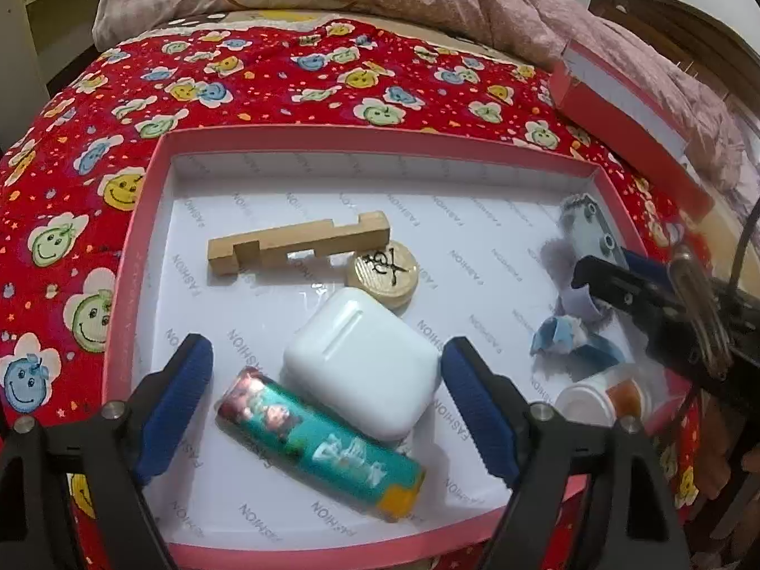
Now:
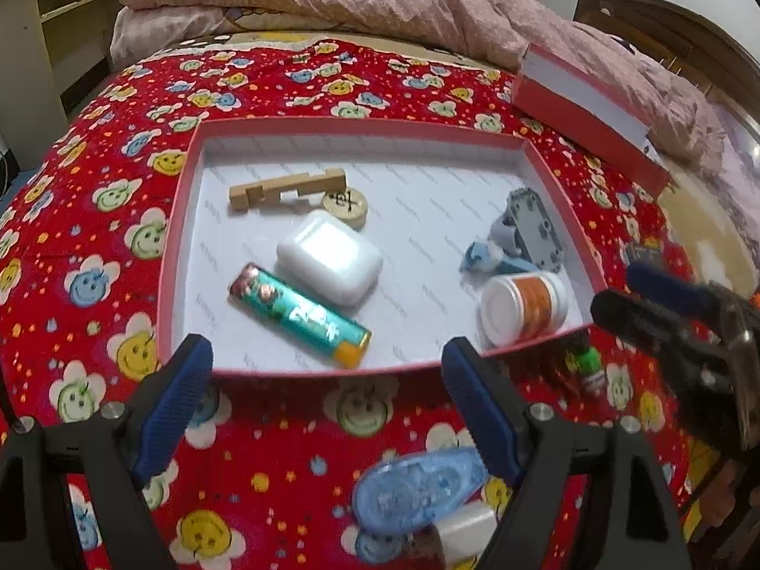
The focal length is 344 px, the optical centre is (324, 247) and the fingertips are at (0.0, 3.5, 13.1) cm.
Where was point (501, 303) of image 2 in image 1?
[586, 412]
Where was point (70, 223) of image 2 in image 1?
[3, 278]
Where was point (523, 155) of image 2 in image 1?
[592, 184]
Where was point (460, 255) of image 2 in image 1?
[531, 334]
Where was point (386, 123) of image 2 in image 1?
[432, 137]
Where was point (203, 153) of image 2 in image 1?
[172, 177]
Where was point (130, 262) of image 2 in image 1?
[73, 354]
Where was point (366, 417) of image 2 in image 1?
out of view
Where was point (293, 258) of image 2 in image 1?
[314, 377]
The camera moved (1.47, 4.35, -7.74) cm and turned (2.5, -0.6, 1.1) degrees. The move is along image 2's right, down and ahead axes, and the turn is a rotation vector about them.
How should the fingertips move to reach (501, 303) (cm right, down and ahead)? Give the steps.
In image 1: (586, 412)
Lens distortion: too large to triangulate
Estimated depth ≈ 17.4 cm
Right of the camera ≈ 10.0 cm
Down from the camera ≈ 3.1 cm
From the fingertips = (right, down, depth) - fingertips = (10.0, 3.1, 17.4) - (0.0, 3.5, 13.1) = (10.0, -0.4, 4.3) cm
Would the fingertips close on that exact spot? no
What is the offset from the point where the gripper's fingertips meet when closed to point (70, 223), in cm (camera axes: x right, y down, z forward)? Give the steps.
In image 1: (3, 278)
Lens distortion: too large to triangulate
Estimated depth ≈ 20.3 cm
Right of the camera ≈ -18.7 cm
Down from the camera ≈ -1.8 cm
From the fingertips = (right, down, depth) - fingertips = (-18.7, -1.8, 20.3) - (0.0, 3.5, 13.1) = (-18.7, -5.3, 7.2) cm
Would the fingertips close on that exact spot? no
